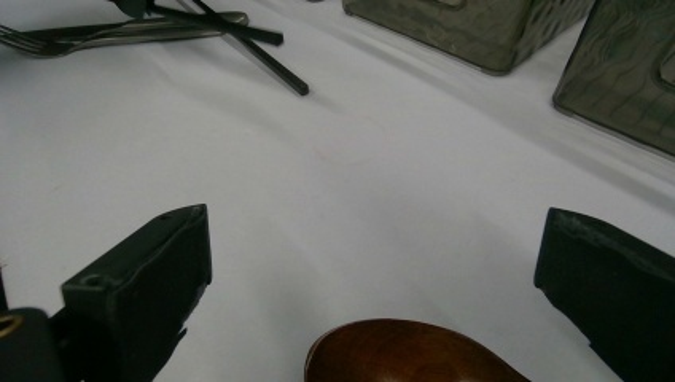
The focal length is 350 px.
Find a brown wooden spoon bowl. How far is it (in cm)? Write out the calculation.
Location: (414, 355)
Opposite edges: (309, 350), (491, 350)
Apparent size = 491 - 309 = 182 px
True size ~ 5.6 cm
Distance from the camera = focal length * true size / apparent size = 350 * 5.6 / 182 = 10.8 cm
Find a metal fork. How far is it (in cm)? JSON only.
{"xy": [58, 48], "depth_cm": 29.3}
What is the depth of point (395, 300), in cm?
13.1
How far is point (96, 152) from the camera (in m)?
0.207
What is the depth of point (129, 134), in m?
0.214
